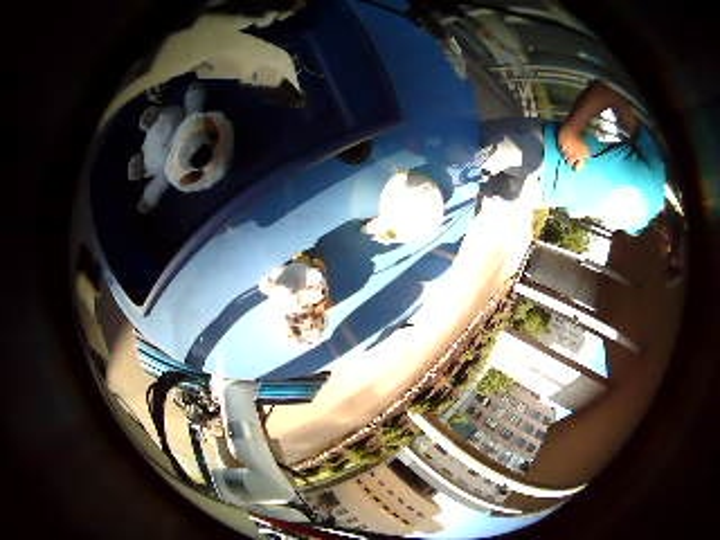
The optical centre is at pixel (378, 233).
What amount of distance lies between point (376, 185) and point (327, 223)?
0.116 m

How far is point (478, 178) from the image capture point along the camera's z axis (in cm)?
53.3

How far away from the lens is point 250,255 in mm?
213

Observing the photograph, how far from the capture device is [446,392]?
407.2 cm

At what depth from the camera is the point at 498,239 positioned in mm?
3201

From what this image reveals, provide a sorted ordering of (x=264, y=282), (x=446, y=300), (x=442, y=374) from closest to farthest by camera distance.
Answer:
1. (x=264, y=282)
2. (x=446, y=300)
3. (x=442, y=374)

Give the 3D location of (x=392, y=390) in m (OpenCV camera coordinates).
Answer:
(0.306, 2.824, 2.759)

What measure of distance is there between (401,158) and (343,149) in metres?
0.199

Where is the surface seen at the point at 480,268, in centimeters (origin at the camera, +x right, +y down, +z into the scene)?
(205.4, 39.5, 305.1)

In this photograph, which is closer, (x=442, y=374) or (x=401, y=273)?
(x=401, y=273)

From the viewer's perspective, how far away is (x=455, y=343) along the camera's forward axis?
3922 mm

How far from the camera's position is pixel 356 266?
339 mm

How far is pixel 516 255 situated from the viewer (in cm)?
471.0

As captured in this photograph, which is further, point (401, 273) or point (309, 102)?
point (401, 273)

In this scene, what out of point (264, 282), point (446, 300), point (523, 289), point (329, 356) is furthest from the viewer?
point (523, 289)

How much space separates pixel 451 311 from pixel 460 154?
302.7cm

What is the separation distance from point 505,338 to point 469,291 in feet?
15.734

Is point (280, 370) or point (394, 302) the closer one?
point (280, 370)

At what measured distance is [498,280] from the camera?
4.201m

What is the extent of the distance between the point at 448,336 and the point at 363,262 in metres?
3.904

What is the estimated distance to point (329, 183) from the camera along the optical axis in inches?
9.86

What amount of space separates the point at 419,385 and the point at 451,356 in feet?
3.812

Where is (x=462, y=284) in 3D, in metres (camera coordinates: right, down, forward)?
(1.485, 0.621, 2.741)
